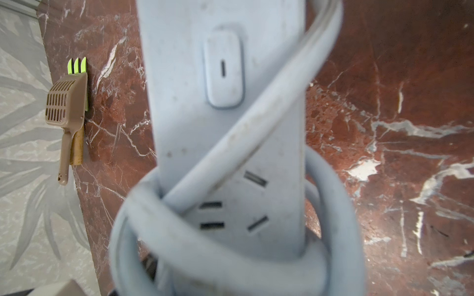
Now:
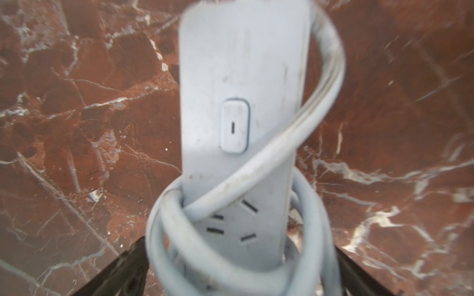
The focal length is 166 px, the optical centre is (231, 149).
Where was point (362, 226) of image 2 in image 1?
[433, 179]
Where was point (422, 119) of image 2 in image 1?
out of view
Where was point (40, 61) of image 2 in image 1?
hidden
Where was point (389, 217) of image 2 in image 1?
[467, 169]
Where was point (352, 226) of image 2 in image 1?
[420, 180]
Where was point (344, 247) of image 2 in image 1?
[411, 199]
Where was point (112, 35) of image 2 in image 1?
hidden
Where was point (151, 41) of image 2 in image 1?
hidden
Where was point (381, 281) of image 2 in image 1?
[460, 231]
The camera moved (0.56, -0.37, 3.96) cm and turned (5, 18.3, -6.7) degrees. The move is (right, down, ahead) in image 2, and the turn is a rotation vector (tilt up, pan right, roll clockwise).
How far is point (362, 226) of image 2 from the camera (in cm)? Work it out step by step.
In image 1: (433, 179)
Lens distortion: small, but non-square pixels can throw off triangulation
Estimated depth ≈ 11.5 cm
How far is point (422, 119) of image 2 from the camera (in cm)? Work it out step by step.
In image 1: out of view, so can't triangulate
Estimated depth ≈ 10.8 cm
